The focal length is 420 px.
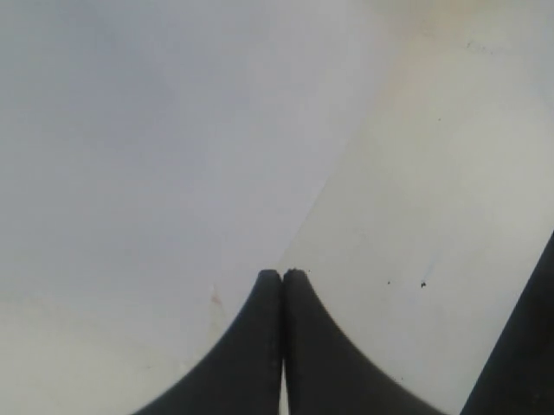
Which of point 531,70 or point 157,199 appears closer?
point 157,199

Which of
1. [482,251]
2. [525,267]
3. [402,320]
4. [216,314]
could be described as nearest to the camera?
[216,314]

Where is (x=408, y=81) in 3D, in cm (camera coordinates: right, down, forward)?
(6.3, -5.1, 20.4)

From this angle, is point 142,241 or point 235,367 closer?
point 235,367

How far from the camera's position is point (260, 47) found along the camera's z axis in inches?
6.52

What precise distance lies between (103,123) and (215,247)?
0.193 feet

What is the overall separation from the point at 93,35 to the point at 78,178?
0.149 feet

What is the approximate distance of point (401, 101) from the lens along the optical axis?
20.2 cm

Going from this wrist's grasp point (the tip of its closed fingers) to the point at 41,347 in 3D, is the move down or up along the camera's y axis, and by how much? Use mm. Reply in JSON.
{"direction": "down", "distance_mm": 18}

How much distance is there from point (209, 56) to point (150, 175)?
48mm

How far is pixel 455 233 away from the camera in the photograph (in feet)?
0.744

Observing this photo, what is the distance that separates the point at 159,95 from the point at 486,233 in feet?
0.624

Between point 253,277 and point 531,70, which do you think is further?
point 531,70

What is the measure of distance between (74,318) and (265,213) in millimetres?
76

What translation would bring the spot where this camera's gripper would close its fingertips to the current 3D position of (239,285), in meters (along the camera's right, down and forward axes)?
(-0.016, 0.006, 0.046)

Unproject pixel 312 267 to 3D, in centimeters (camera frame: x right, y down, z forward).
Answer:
(1.6, 3.4, 18.4)

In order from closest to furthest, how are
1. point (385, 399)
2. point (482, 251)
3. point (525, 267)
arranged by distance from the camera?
point (385, 399), point (482, 251), point (525, 267)

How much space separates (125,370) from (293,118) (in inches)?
4.40

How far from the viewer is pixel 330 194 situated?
0.186 metres

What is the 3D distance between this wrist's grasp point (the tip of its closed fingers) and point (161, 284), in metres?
0.053

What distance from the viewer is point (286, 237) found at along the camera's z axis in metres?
0.175

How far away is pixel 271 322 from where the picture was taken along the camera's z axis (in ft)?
0.287

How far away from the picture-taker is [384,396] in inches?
2.49

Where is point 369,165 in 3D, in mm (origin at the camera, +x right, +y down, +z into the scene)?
(43, -10, 195)

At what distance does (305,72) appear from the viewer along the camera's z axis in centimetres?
17.6

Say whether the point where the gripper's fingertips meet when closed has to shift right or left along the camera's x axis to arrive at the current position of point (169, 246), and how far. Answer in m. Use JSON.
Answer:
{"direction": "left", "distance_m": 0.040}

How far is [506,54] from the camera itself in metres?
0.236
